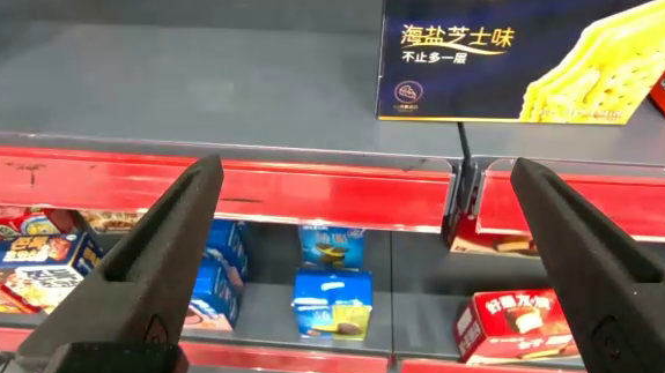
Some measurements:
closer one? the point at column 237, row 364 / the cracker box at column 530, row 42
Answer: The cracker box at column 530, row 42
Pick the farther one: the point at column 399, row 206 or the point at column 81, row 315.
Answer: The point at column 399, row 206
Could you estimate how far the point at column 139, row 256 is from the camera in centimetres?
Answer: Approximately 8.3 centimetres
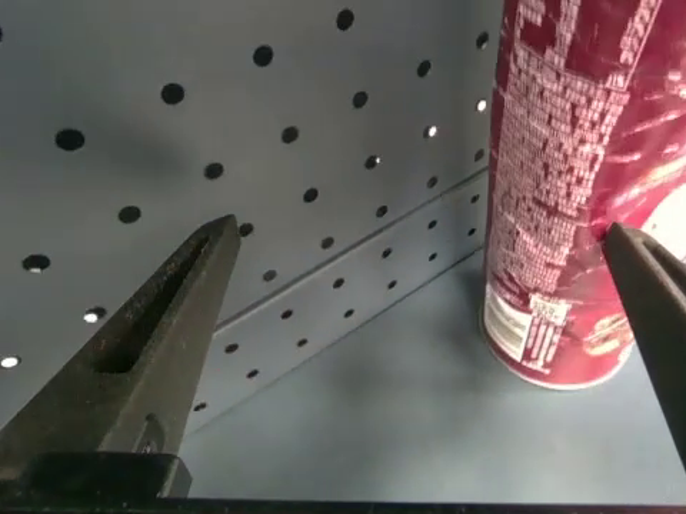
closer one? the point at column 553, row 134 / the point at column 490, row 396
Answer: The point at column 553, row 134
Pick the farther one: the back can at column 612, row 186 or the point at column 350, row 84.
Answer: The point at column 350, row 84
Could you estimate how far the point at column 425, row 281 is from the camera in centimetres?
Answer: Approximately 22.8 centimetres
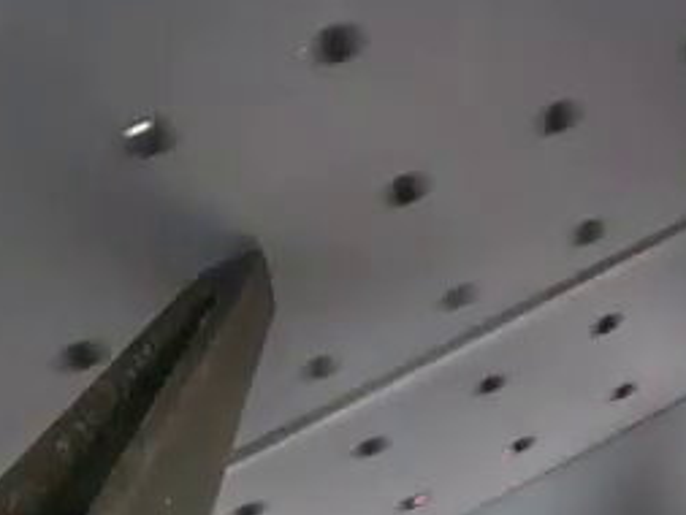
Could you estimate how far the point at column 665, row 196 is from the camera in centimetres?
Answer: Approximately 14.1 centimetres
